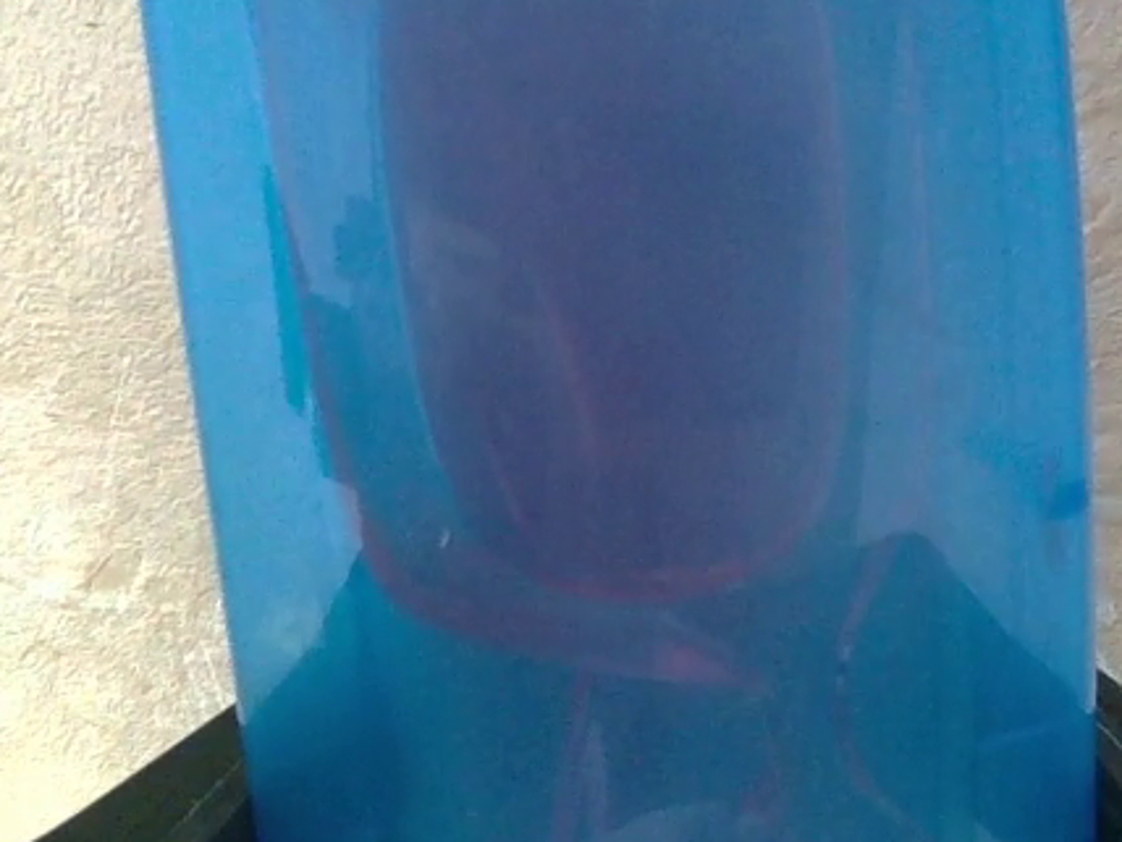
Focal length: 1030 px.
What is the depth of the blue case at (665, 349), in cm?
9.4
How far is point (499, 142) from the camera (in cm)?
8.7
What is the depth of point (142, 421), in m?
0.101
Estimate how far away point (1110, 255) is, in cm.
9.5
